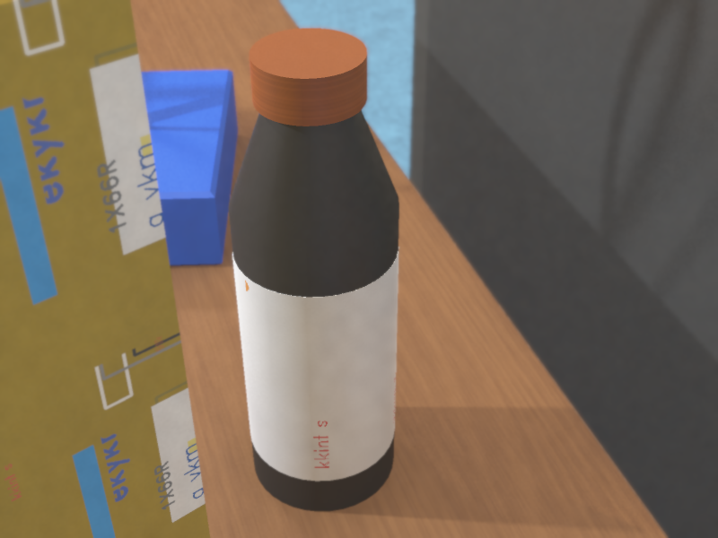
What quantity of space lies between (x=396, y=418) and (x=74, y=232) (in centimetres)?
21.9

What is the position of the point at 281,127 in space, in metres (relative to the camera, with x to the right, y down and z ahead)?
(-0.020, -0.036, 0.256)

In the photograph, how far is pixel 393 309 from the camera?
0.971ft

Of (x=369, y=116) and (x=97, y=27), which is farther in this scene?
(x=369, y=116)

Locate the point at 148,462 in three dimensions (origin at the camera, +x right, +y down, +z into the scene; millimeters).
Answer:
(-40, 37, 193)

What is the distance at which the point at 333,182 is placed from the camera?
25.9 centimetres

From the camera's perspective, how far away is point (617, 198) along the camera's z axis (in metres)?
0.572

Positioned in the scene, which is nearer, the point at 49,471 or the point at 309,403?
the point at 49,471

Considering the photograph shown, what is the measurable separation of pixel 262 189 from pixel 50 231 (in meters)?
0.112

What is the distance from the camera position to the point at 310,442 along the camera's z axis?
30.7cm

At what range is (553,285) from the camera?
0.673 meters

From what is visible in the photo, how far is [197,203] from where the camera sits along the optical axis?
41.2 centimetres

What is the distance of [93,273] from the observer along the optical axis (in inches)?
6.44

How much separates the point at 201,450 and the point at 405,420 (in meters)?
0.072

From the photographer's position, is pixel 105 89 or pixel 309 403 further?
pixel 309 403

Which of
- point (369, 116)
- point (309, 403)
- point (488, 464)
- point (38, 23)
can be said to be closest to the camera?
point (38, 23)

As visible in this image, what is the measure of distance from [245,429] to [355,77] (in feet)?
0.505

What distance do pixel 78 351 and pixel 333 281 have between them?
0.359ft

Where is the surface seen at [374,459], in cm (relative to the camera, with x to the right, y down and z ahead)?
(0.5, 6.1, 32.2)

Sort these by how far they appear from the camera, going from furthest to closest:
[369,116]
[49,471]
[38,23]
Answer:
1. [369,116]
2. [49,471]
3. [38,23]

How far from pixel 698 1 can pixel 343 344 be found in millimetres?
283

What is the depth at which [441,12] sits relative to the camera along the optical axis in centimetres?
76.2

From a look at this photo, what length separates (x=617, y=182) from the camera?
0.567 m
